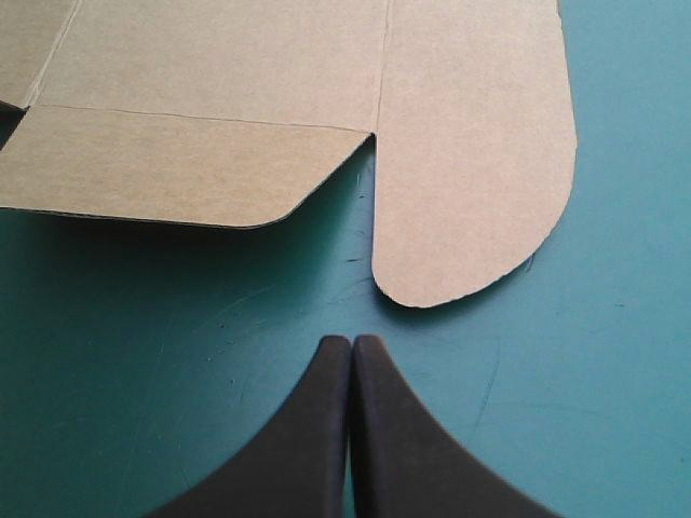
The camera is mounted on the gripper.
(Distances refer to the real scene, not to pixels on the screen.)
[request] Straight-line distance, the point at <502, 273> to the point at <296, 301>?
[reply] About 8.9 centimeters.
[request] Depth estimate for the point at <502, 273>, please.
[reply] About 22.6 centimeters.
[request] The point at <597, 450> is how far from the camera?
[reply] About 20.1 centimeters.
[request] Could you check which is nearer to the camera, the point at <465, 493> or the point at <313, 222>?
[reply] The point at <465, 493>.
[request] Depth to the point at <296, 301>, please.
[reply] About 23.3 centimeters.
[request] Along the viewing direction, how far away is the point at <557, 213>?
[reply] About 23.9 centimeters.
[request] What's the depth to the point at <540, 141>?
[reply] About 25.9 centimeters.
